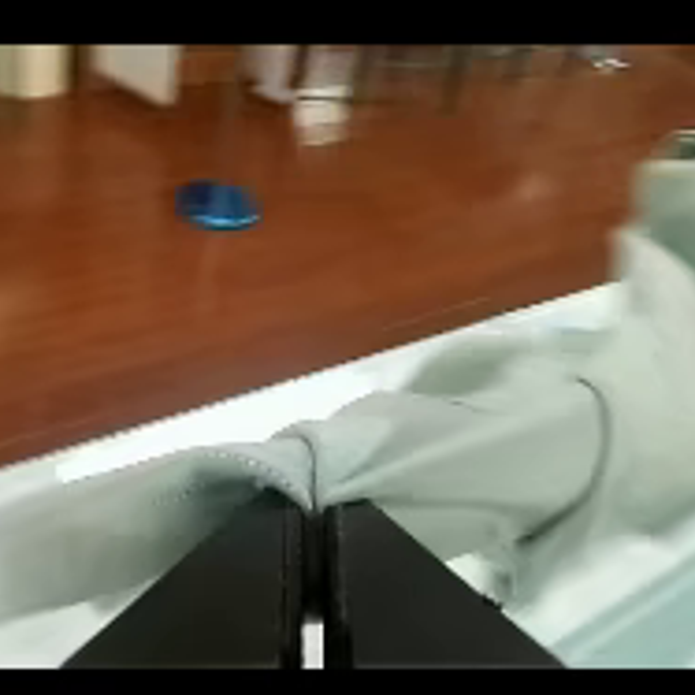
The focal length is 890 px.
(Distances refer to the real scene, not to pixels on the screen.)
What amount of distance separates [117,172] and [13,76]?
1.025 feet

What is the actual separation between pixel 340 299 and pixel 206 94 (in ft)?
2.784

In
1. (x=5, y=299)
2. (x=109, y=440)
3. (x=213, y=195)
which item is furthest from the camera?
(x=213, y=195)

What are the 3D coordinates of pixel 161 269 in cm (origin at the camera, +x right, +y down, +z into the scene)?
(-36.2, -15.2, 173.8)

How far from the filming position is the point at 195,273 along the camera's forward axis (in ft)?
5.772

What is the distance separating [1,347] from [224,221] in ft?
2.058

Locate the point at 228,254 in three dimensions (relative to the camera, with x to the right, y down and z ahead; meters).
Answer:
(-0.246, -0.192, 1.845)

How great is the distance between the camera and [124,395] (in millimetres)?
1451

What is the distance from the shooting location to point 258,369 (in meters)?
1.610

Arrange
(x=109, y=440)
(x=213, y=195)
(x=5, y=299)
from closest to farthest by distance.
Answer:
1. (x=109, y=440)
2. (x=5, y=299)
3. (x=213, y=195)

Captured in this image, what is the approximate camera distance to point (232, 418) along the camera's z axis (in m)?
0.912

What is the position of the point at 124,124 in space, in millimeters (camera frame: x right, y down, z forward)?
(-527, -528, 2111)

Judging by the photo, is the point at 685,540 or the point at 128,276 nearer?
the point at 685,540

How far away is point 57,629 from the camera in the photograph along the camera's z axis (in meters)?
0.684

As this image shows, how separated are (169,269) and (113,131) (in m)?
0.513

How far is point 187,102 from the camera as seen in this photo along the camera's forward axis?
2.298 meters

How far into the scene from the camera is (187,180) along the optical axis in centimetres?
201.2

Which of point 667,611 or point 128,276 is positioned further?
point 128,276

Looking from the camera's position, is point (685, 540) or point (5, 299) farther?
point (5, 299)

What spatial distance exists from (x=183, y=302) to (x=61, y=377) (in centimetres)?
31.8

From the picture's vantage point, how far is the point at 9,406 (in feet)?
4.458

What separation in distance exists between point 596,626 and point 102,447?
49.5 cm

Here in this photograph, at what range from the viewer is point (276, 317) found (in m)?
1.734
